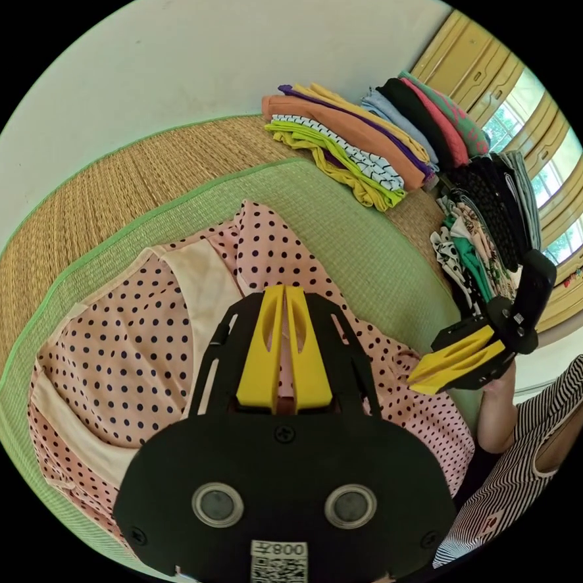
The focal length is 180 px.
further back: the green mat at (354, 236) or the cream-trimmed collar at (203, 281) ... The green mat.
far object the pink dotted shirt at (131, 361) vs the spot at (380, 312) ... The spot at (380, 312).
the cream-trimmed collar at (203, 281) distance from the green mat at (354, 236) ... 0.235 meters.
